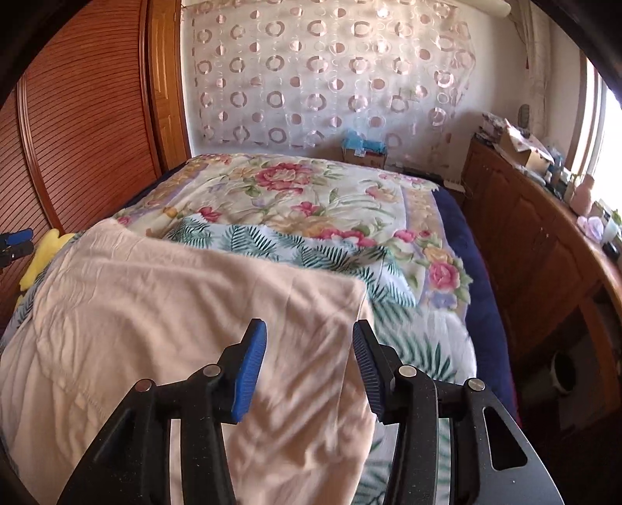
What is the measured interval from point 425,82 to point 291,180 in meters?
1.295

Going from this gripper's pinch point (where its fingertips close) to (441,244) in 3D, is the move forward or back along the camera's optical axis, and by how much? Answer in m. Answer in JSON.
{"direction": "forward", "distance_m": 0.662}

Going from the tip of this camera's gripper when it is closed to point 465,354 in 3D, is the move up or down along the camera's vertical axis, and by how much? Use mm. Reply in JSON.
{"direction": "down", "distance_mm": 75}

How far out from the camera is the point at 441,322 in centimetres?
27.7

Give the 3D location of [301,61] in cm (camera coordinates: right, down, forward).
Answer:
(-5.2, -148.4, 128.1)

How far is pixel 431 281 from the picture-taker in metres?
0.667

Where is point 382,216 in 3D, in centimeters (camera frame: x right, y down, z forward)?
(29.1, -19.7, 90.3)

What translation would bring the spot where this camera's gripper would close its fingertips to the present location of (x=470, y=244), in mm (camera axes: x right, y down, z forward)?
(630, -123, 655)

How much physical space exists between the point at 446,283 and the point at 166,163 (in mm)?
1423

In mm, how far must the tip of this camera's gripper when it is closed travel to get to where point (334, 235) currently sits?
695

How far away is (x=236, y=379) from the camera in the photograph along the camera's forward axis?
0.245 ft

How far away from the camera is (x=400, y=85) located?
4.202 feet

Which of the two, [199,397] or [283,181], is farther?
[283,181]

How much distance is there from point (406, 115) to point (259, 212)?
1.398m

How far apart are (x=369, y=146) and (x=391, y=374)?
179.6cm

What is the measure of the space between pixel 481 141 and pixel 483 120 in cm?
21.5

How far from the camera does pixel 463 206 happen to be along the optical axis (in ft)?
5.240

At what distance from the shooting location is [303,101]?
151.8cm

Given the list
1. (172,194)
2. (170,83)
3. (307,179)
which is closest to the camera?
(172,194)

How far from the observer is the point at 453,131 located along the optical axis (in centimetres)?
140.0

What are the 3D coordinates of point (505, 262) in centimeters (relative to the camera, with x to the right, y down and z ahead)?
(114.0, -2.6, 105.7)

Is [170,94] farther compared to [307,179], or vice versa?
[170,94]

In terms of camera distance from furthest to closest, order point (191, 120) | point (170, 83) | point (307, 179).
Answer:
1. point (191, 120)
2. point (170, 83)
3. point (307, 179)

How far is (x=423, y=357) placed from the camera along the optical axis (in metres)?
0.245

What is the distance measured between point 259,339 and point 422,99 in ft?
6.290

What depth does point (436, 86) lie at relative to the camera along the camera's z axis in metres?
1.187

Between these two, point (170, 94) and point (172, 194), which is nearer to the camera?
point (172, 194)
